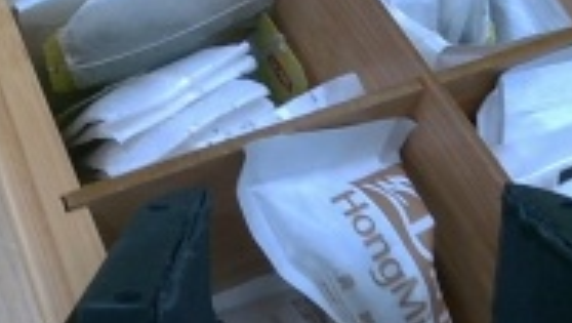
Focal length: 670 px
closer to viewer the spot at (321, 167) vs the spot at (173, 263): the spot at (173, 263)
closer one (the spot at (139, 10), the spot at (407, 287)): the spot at (407, 287)
Euclidean distance the spot at (139, 10) to the spot at (407, 287): 8.3 centimetres
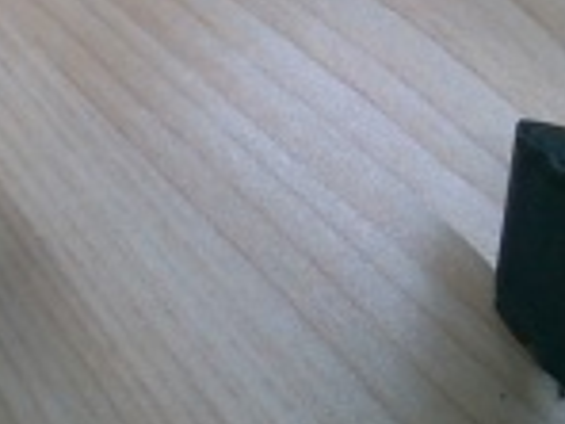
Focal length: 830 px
Euclidean distance the spot at (414, 414) to the spot at (204, 105): 4.8 centimetres
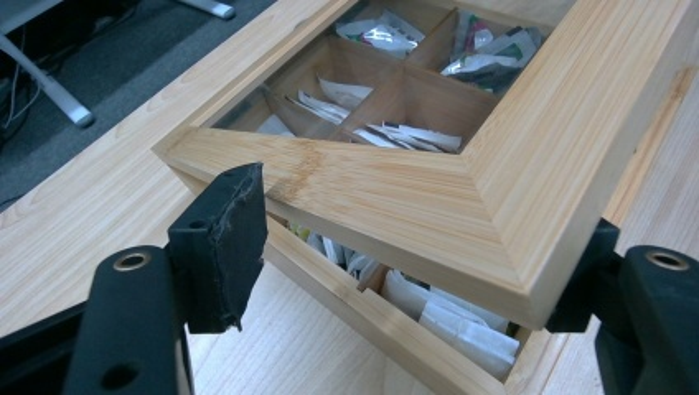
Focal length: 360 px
Euclidean distance the spot at (266, 25) to the spot at (445, 25): 25.0 centimetres
